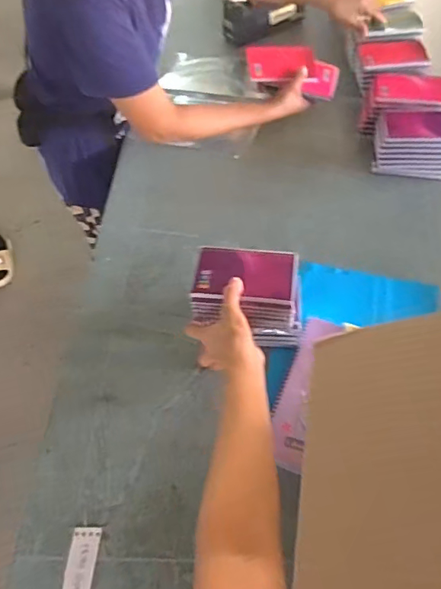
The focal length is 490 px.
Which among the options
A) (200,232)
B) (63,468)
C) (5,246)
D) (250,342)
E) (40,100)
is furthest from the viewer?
(5,246)

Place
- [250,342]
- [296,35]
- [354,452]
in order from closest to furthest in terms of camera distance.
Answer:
[354,452]
[250,342]
[296,35]

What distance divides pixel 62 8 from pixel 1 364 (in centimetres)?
168.9

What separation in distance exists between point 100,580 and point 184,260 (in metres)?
0.478

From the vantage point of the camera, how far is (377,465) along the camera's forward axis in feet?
1.146

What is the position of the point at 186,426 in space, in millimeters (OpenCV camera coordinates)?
(-44, 177, 658)

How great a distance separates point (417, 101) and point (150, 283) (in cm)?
59.4

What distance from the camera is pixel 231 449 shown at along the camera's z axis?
0.454 m

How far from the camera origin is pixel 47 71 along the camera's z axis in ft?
2.984

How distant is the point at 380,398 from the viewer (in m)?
0.375

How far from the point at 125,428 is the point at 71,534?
0.137m

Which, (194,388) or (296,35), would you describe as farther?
(296,35)

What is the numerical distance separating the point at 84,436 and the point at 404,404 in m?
0.446

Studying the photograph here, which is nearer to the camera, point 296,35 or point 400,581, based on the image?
point 400,581

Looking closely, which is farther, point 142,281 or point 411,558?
point 142,281

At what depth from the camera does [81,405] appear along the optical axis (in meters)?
0.682

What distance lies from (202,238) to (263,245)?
11.2 centimetres

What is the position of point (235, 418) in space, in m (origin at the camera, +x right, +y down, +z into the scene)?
(0.016, 0.124, 0.485)

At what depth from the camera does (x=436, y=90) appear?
91.9 cm

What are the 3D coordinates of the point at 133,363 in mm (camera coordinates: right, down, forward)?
(-126, 100, 718)

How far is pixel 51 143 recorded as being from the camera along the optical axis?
1.064m

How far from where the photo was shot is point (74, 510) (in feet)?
2.004

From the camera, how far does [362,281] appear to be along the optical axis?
77.2 centimetres
